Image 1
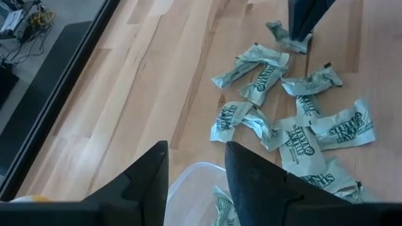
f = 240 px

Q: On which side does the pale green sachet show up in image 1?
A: right
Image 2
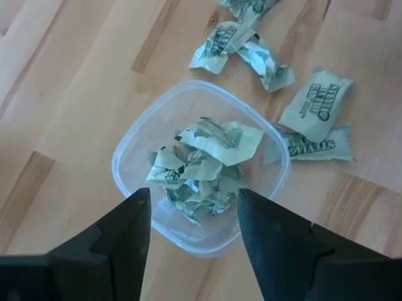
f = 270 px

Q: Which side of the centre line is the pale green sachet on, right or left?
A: right
